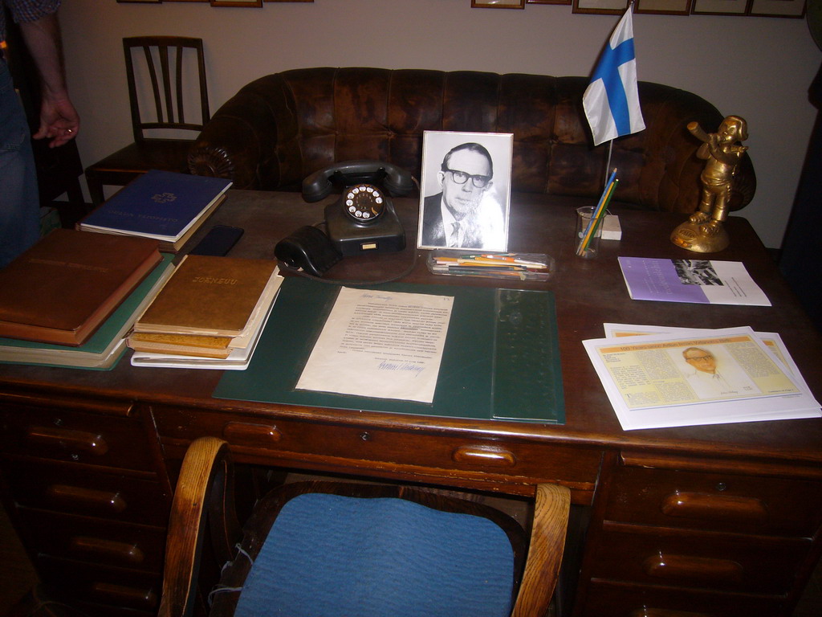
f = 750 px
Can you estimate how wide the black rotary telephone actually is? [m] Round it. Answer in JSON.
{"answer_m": 0.2}

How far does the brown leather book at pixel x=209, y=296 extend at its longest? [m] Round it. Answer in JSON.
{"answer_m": 0.3}

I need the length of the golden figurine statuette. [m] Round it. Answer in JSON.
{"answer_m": 0.3}

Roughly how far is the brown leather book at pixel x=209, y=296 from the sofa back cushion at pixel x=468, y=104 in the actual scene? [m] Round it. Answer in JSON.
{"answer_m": 1.7}

